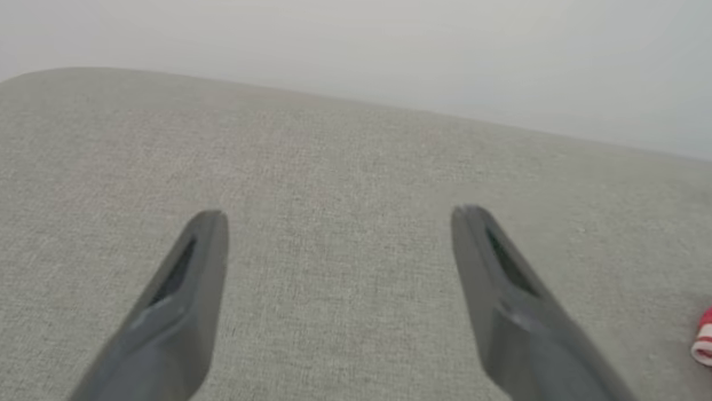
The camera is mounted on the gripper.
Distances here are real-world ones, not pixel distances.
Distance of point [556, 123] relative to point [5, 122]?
Just about 54.8 cm.
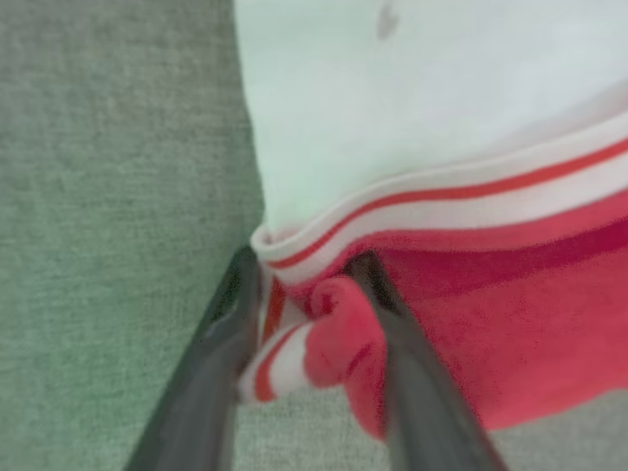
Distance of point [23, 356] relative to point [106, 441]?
Just about 2.6 cm.
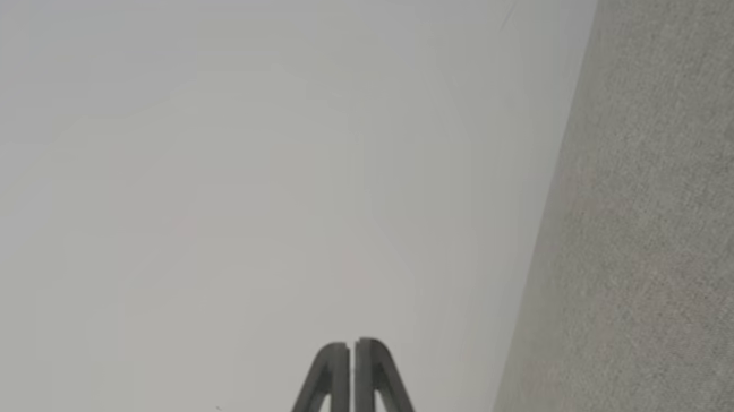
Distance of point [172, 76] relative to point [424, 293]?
Just about 33.2 cm.
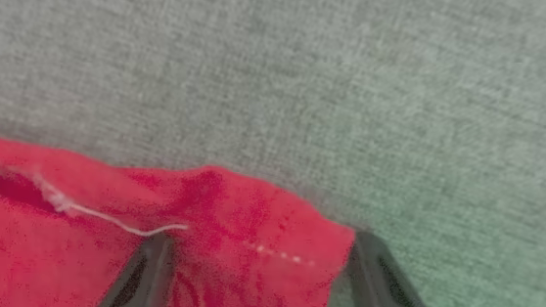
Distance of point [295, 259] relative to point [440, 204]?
Just about 3.2 cm.
